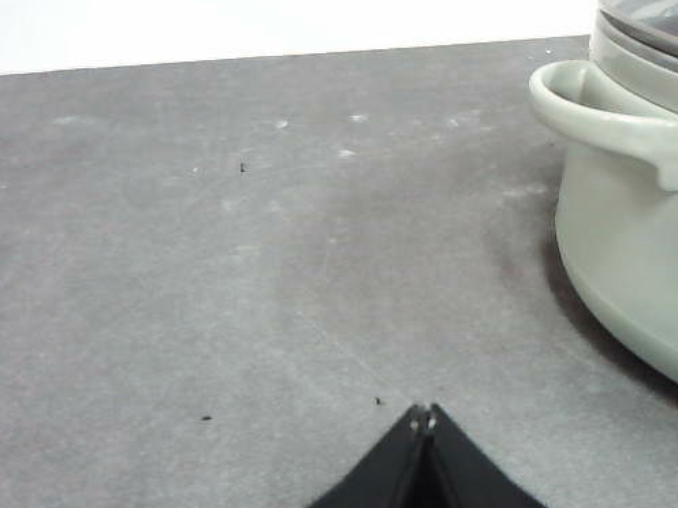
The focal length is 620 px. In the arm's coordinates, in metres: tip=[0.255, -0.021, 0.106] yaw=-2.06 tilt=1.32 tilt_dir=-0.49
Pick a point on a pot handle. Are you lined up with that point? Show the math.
Pot handle: pixel (640, 129)
Spot straight below the gripper: below the picture
Gap right in the picture ≈ 0.069 m
Gap up in the picture ≈ 0.099 m
Picture right, in the arm's axes = (cos(yaw), sin(yaw)) = (cos(-2.06), sin(-2.06)) = (-0.470, -0.883)
Picture up, in the arm's axes = (-sin(yaw), cos(yaw)) = (0.883, -0.470)
Move = gap right × picture right + gap up × picture up = 0.069 × (-0.470, -0.883) + 0.099 × (0.883, -0.470) = (0.055, -0.107) m
Goal = tip + move = (0.255, -0.021) + (0.055, -0.107) = (0.310, -0.128) m
Distance to move = √(0.055² + (-0.107)²) = 0.120 m
Lined up (within 0.02 m)? 0.120 ≥ 0.02, so no
